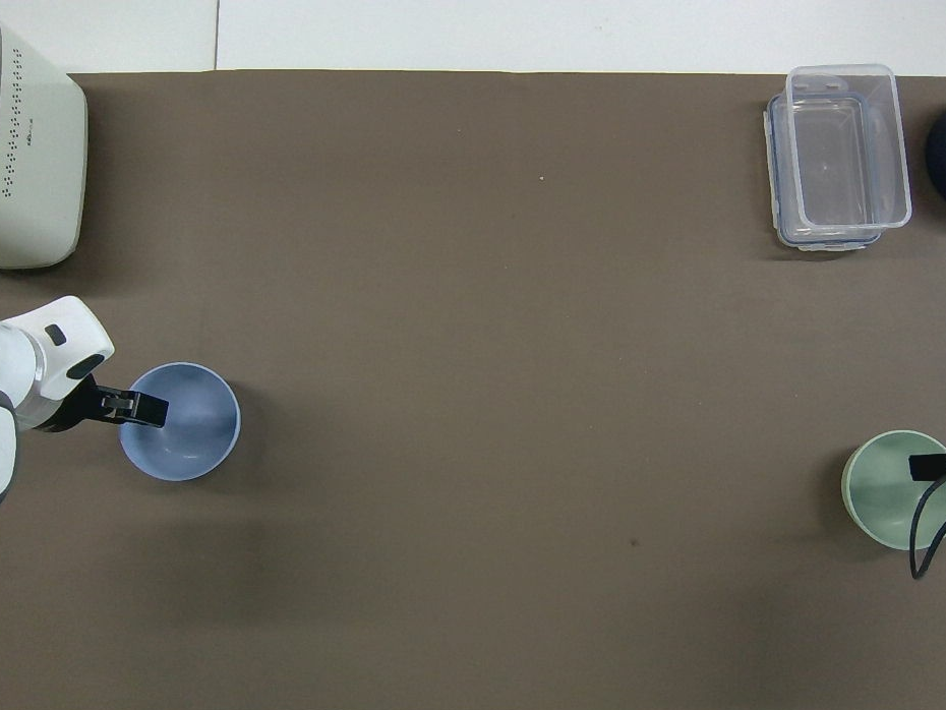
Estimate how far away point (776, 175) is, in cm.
86.7
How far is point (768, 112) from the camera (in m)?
0.883
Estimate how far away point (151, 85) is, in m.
0.901
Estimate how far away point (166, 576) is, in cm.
81.9
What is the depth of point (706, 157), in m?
0.888
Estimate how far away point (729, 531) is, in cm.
83.8
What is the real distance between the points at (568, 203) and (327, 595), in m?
0.562
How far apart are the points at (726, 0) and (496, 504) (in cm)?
71.6
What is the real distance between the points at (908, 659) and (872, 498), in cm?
18.8
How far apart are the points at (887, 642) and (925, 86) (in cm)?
69.4
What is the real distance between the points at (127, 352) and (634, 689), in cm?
73.0
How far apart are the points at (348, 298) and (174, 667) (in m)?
0.479
